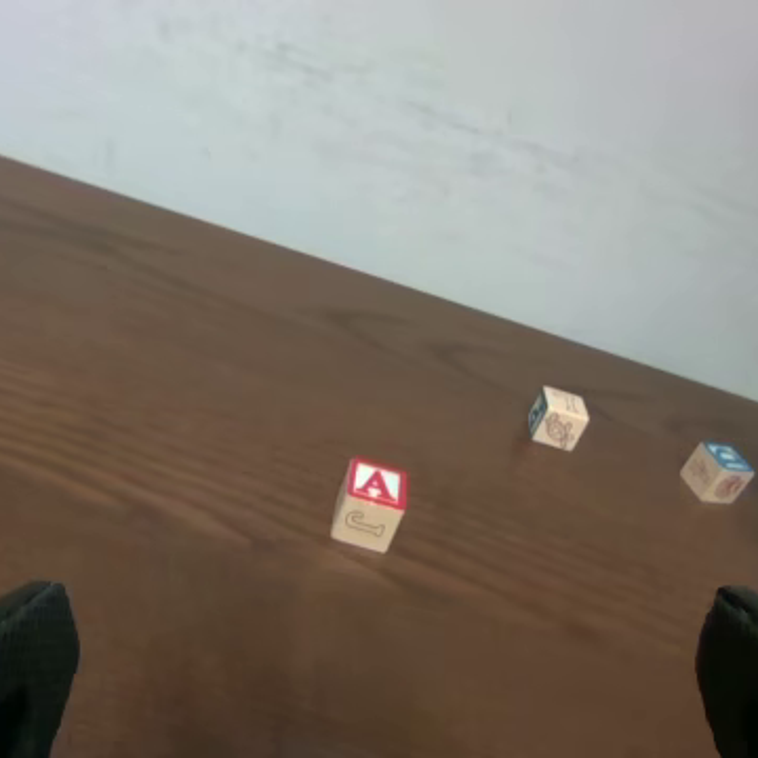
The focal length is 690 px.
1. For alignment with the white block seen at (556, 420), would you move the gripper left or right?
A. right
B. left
A. right
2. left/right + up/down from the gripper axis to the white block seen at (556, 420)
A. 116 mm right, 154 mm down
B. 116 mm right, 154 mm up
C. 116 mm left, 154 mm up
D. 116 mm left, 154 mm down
A. 116 mm right, 154 mm down
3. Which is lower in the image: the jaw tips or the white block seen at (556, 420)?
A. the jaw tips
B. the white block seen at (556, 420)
A. the jaw tips
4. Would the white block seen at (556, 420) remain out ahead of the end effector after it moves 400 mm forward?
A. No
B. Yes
A. No
